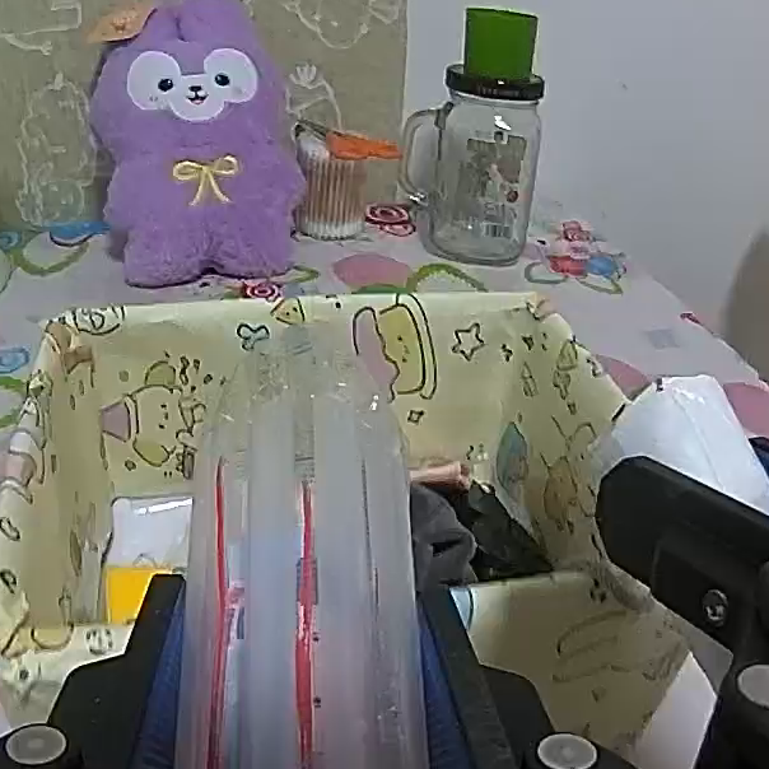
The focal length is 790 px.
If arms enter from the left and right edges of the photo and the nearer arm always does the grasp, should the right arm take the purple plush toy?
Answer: no
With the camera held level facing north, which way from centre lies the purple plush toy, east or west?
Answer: west
